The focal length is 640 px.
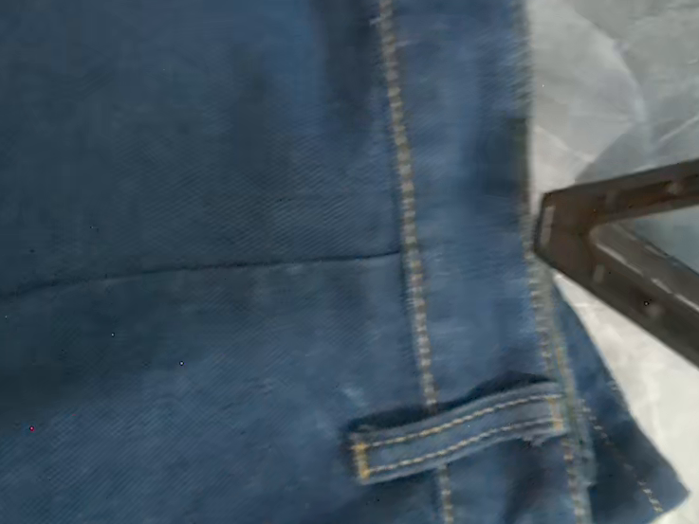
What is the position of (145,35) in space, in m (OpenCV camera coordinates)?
(-0.053, -0.057, 0.173)

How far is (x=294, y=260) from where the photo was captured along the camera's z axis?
176 millimetres

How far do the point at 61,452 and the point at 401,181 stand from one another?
0.105 meters

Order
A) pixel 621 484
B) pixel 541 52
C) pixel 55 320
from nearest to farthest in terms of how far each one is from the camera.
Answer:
1. pixel 55 320
2. pixel 621 484
3. pixel 541 52

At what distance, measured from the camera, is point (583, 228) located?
14.4 cm

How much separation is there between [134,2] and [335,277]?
0.087 metres

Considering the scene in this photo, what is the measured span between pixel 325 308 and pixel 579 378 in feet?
0.329

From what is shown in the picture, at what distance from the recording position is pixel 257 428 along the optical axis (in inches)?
7.11

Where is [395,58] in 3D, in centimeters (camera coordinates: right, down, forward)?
(1.3, -5.4, 17.5)

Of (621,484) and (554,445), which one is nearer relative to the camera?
(554,445)

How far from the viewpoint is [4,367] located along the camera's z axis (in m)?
0.163

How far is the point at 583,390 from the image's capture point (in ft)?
0.725

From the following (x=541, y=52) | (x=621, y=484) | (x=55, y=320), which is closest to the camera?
(x=55, y=320)

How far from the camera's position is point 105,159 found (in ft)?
0.560

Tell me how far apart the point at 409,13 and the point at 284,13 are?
35mm

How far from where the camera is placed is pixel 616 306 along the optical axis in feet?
0.464

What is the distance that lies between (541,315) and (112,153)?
12.5 cm

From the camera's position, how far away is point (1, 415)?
0.162 meters

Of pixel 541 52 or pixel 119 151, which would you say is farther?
pixel 541 52

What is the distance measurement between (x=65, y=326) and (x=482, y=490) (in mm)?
115

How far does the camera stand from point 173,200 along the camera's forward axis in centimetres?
17.3

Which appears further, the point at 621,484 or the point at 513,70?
the point at 621,484

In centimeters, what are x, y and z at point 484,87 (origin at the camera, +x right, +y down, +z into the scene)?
(3.9, -4.7, 17.5)
